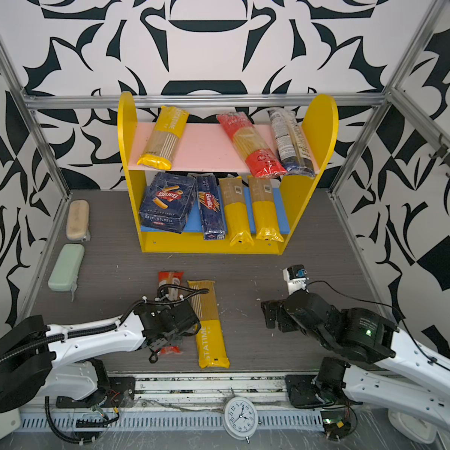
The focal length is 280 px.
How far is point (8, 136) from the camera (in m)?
0.893
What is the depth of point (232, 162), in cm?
73.1
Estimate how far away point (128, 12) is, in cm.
77.1
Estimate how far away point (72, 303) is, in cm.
91.0
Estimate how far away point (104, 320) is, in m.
0.521
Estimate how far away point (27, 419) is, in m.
0.714
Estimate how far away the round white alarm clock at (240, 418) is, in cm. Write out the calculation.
Opposite edges: (224, 412), (257, 424)
Actual size: about 8.0 cm
Size in the image = sqrt((257 - 224)^2 + (424 - 412)^2) = 35 px
Depth = focal length * actual size / size in the image = 280 * 8.0 / 35 = 64.0 cm
